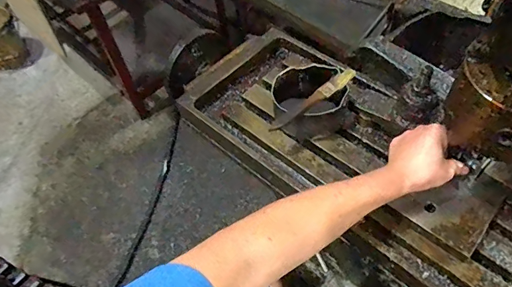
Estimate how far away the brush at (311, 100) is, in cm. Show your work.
Edges: (272, 130), (353, 70)
True span parallel to the image plane ≈ 14.1 cm
Span in pixels = sqrt((353 - 272)^2 + (130 - 70)^2) = 101 px
Focal length ≈ 390 px
Distance from the camera = focal length * true span / span in pixels = 390 * 14.1 / 101 = 54.4 cm
